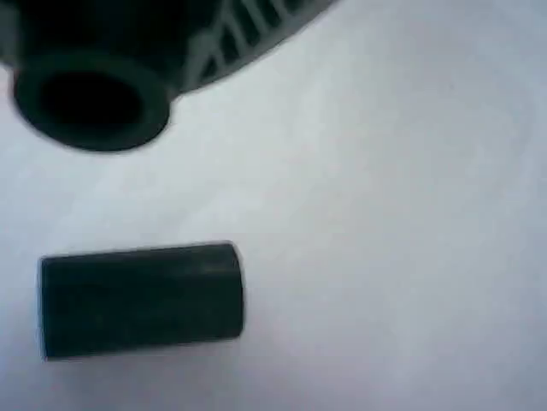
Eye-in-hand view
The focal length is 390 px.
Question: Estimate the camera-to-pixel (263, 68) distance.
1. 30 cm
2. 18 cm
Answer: 2.

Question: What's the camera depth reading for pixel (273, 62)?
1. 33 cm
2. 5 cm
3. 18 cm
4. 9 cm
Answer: 3.

